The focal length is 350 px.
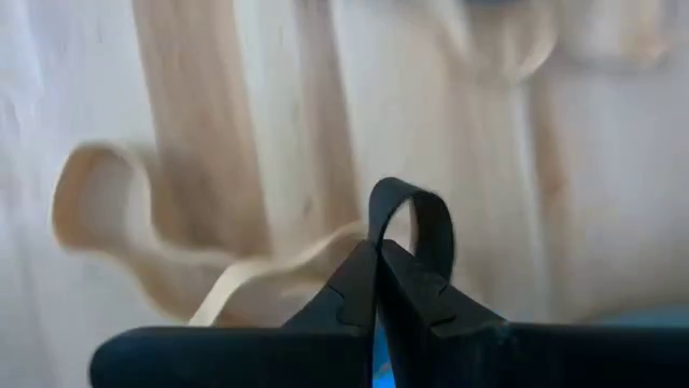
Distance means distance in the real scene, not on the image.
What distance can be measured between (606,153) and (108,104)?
0.241 meters

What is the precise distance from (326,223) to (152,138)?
8.8cm

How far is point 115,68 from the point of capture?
0.508 feet

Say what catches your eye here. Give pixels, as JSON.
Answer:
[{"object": "black band", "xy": [415, 216]}]

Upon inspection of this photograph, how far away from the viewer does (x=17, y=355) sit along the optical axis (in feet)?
0.515

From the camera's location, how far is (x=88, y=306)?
158 mm

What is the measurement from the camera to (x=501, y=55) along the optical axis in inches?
6.62

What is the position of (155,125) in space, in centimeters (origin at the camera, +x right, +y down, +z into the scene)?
(-8.7, -3.2, 15.7)

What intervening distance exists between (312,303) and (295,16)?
0.140 metres

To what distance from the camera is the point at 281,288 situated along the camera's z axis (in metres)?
0.164

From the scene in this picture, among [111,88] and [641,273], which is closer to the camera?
[111,88]

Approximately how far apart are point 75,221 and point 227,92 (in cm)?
8.8

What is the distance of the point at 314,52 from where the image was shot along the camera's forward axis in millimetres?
161

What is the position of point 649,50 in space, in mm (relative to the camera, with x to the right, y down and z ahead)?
(152, -74, 174)

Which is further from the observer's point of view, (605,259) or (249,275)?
(605,259)

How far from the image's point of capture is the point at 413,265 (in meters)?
0.085

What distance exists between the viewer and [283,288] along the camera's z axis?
0.540 ft
